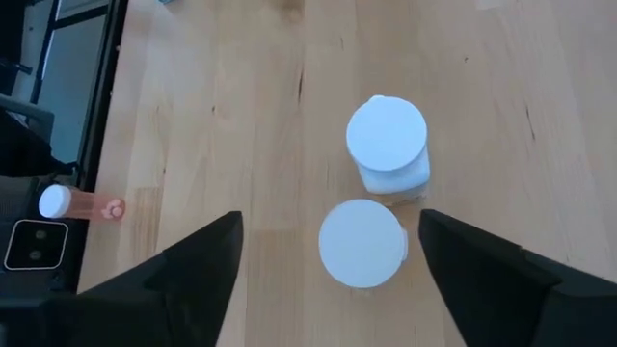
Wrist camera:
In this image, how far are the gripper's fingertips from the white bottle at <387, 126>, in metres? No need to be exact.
Approximately 0.06 m.

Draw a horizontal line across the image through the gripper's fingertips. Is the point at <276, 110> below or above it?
In the image, the point at <276, 110> is above the gripper's fingertips.

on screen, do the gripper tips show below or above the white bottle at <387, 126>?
The gripper tips appear below the white bottle at <387, 126> in the photo.

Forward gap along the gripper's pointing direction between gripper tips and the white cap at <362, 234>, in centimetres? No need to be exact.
About 4 cm, forward only.

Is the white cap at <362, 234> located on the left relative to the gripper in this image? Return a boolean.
false

